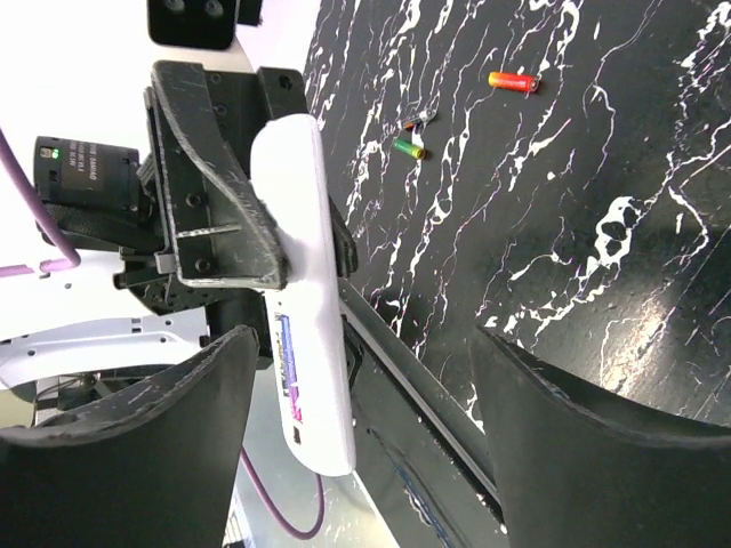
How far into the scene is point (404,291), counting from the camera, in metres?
0.441 metres

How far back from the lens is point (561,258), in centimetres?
30.4 centimetres

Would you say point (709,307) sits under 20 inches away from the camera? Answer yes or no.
Yes

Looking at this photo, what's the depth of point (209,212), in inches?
8.2 inches

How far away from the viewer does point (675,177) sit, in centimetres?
24.8 centimetres

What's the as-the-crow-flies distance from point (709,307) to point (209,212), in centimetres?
25.8 centimetres

